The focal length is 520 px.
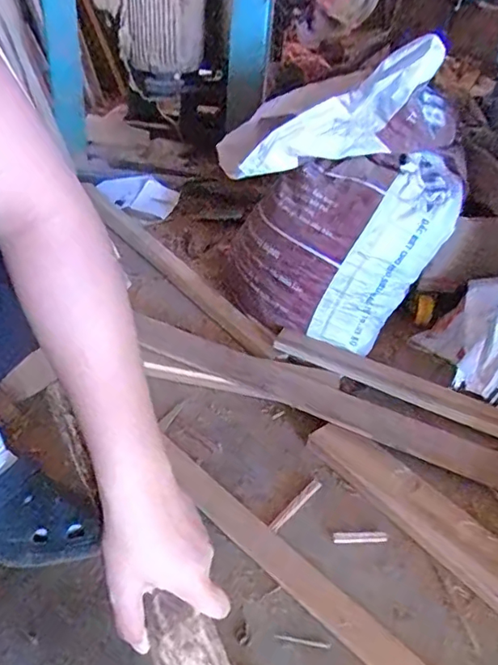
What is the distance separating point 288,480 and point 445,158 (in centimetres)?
56.7

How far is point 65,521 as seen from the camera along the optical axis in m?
0.511

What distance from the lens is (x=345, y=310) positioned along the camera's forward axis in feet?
2.761

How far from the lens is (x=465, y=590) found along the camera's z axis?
57.0cm

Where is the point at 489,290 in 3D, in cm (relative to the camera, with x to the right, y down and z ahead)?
(39.3, -6.8, 85.3)

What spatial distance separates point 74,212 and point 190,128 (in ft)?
4.585

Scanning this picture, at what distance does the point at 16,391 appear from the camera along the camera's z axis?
70.3 cm

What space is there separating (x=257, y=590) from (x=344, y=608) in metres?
0.092

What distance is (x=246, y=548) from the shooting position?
59.0 centimetres

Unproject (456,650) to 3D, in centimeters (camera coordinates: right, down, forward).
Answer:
(20.5, 31.3, 51.6)

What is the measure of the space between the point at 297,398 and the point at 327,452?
0.323ft

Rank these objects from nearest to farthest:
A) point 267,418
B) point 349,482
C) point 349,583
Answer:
1. point 349,583
2. point 349,482
3. point 267,418

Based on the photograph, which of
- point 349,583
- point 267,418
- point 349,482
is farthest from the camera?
point 267,418

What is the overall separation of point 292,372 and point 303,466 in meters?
0.165

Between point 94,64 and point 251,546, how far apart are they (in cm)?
166.5

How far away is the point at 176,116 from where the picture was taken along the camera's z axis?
5.459 feet

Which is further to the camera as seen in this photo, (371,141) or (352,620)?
(371,141)

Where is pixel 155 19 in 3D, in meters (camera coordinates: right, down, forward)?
(-0.220, -0.739, 1.233)

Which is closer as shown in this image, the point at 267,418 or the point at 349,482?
the point at 349,482

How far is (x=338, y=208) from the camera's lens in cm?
80.4

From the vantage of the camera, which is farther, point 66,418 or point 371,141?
point 371,141

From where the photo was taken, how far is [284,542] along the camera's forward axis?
0.600 meters

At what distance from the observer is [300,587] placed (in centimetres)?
56.0
